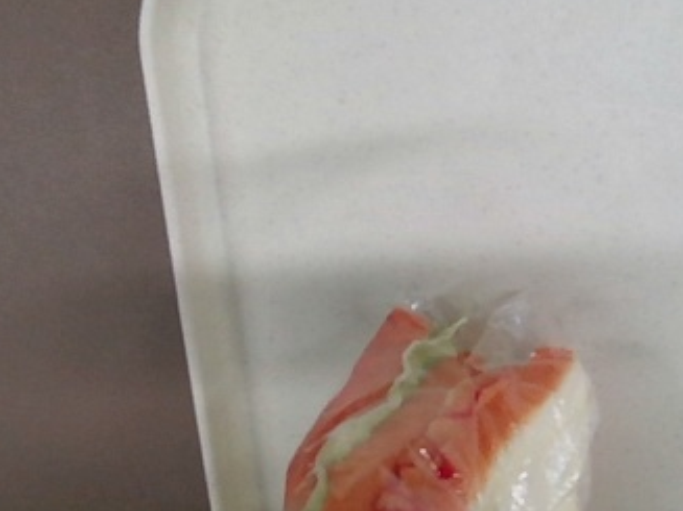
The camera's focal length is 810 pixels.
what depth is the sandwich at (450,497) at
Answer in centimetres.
13.8 cm

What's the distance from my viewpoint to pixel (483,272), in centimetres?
21.0 cm

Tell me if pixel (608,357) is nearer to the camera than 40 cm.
yes

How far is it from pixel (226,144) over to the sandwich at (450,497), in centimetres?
12.5 cm

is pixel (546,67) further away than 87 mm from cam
yes

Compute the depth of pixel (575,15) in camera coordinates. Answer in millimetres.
196 mm

